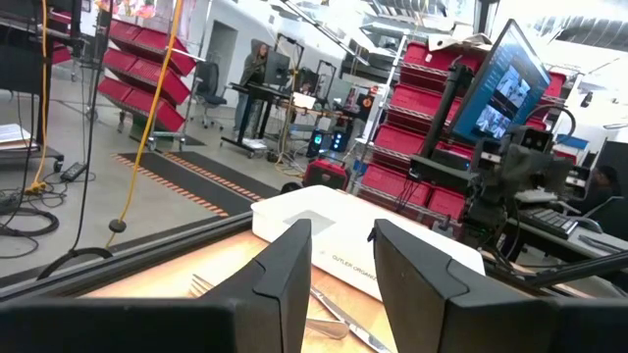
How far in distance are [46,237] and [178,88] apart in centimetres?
234.6

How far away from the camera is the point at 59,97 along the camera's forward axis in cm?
401.3

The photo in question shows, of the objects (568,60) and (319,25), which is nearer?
(568,60)

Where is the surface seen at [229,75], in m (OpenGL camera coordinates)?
(-1.439, 1.722, -5.213)

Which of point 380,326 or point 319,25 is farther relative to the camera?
point 319,25

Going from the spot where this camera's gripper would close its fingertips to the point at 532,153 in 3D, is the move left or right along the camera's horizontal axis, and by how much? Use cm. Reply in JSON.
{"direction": "right", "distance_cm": 32.6}

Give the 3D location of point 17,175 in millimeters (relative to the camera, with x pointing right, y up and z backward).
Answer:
(-2102, 33, -2210)

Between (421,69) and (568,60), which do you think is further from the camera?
(568,60)

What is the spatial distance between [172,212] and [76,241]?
68.2 centimetres

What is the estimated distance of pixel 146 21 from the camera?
143.67 inches

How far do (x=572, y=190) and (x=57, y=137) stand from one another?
3.795 meters

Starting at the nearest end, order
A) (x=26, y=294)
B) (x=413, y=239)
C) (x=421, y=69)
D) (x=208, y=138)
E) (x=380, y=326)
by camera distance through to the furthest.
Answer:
1. (x=413, y=239)
2. (x=26, y=294)
3. (x=380, y=326)
4. (x=421, y=69)
5. (x=208, y=138)

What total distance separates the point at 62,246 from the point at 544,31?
472.1 cm

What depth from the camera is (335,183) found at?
3.719m

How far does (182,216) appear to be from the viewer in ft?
7.710

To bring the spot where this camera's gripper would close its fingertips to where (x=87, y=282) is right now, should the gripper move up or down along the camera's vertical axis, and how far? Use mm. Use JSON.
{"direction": "down", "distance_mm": 85}

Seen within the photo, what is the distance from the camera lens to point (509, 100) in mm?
1389

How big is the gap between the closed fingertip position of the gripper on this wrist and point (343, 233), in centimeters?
44.6

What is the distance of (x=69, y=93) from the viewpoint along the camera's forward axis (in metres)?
4.117

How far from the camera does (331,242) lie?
1.637 feet

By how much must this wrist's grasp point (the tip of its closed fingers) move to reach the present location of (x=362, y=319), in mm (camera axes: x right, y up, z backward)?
(48, -158, -292)

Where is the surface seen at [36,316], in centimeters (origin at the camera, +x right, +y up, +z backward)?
(-3.2, -1.6, -3.6)

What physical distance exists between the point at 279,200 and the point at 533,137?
0.466 m

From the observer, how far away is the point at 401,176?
8.813 feet

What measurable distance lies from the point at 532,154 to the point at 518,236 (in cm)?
66.3

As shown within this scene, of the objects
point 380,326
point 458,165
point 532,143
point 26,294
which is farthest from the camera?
point 458,165

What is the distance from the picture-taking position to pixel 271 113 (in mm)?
5076
